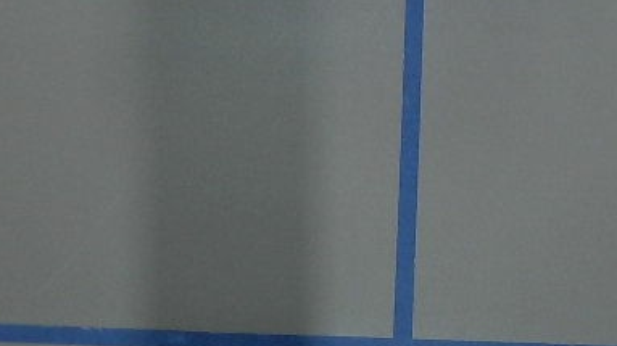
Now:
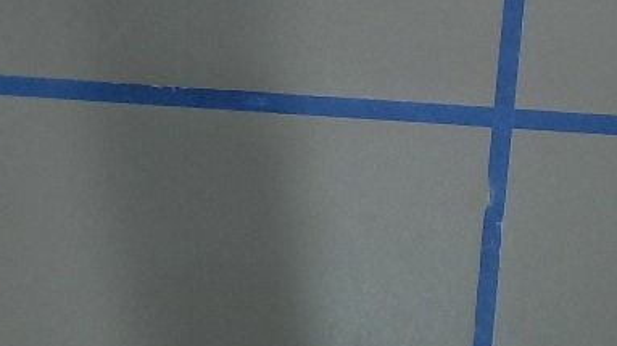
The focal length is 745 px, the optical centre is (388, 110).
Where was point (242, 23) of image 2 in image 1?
[164, 266]
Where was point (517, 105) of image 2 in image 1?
[414, 336]
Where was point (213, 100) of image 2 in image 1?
[138, 338]
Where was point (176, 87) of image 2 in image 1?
[104, 327]
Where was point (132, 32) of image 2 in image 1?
[66, 278]
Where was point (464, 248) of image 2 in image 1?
out of view
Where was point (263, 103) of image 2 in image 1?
[183, 339]
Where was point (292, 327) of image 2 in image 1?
out of view
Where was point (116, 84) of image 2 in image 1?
[51, 325]
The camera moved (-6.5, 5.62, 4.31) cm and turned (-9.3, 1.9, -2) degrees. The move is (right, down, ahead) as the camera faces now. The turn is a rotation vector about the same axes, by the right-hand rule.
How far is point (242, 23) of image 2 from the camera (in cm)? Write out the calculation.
In image 1: (164, 266)
Lens distortion: small
With the camera's turn undone = (164, 266) rotated by (9.3, -1.9, 2) degrees = (138, 136)
Shift in y = 136 - 23 = 113 px
Pixels from centre = 136 - 110 = 26 px
Depth = (focal length * move down - pixels from centre * move ahead) / shift = (745 * 5.62 - 26 * 4.31) / 113 = (4186.9 - 112.06) / 113 = 4074.84 / 113 = 36.1 cm
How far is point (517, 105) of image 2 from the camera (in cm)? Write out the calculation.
In image 1: (414, 336)
Lens distortion: small
With the camera's turn undone = (414, 336) rotated by (9.3, -1.9, 2) degrees = (383, 209)
Shift in x = 383 - 517 = -134 px
Pixels from centre = 383 - 388 = -5 px
Depth = (focal length * move right - pixels from centre * move ahead) / shift = (745 * (-6.5) - (-5) * 4.31) / (-134) = (-4842.5 - (-21.55)) / (-134) = -4820.95 / (-134) = 36.0 cm
